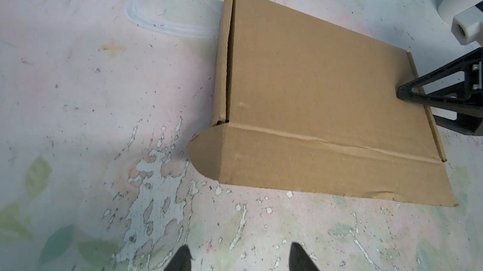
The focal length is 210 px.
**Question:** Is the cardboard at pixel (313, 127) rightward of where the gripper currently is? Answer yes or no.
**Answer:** yes

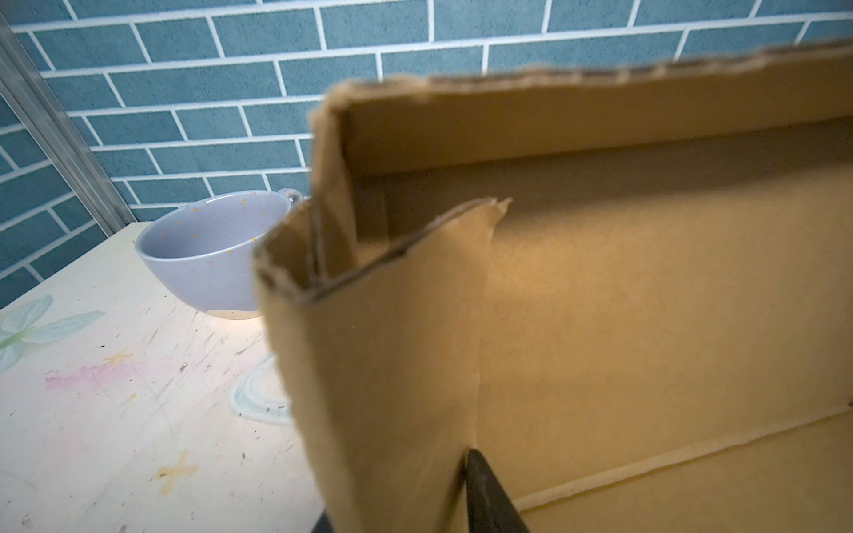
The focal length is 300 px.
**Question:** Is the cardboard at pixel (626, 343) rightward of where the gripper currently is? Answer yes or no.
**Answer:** yes

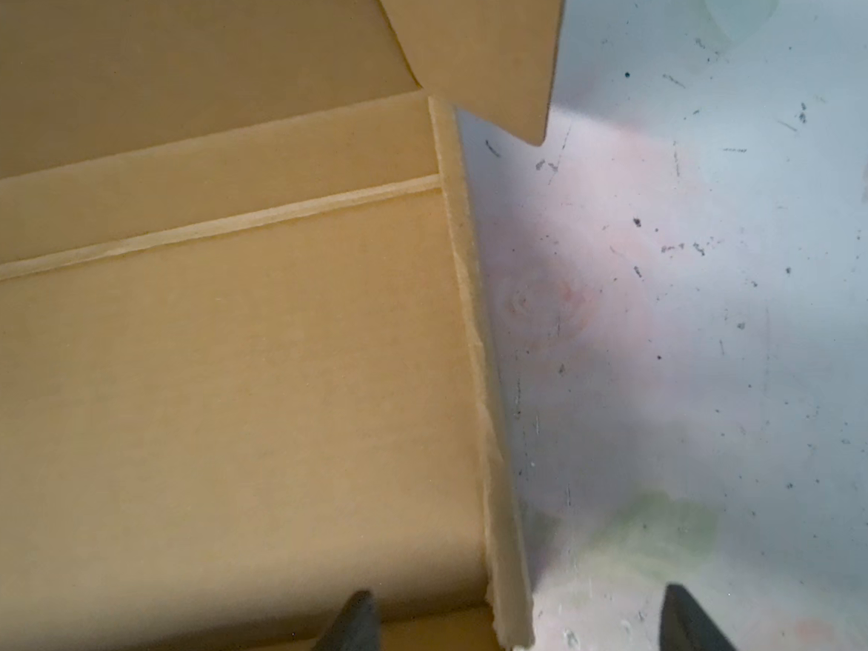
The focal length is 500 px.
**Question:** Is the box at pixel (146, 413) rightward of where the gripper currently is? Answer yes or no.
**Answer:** no

